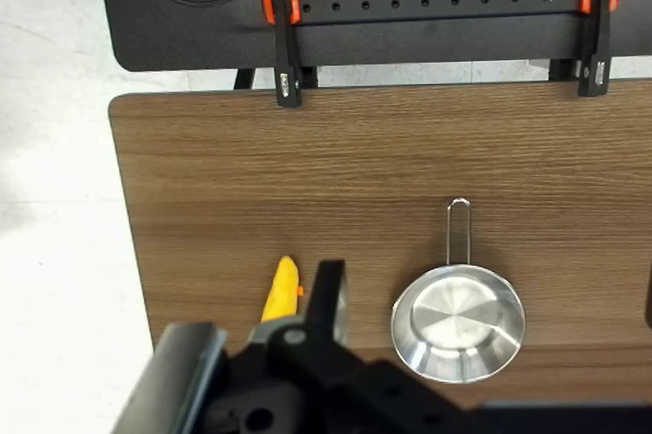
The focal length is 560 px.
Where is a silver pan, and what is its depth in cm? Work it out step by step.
Position in the image: (459, 314)
Endpoints: (422, 275), (524, 330)
Apparent size = sqrt((524 - 422)^2 + (330 - 275)^2) = 116 px
Real size: about 11.9 cm
Distance from the camera = focal length * real size / apparent size = 560 * 11.9 / 116 = 57.4 cm
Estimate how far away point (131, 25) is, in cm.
49.5
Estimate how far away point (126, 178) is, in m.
0.544
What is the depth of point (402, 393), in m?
0.091
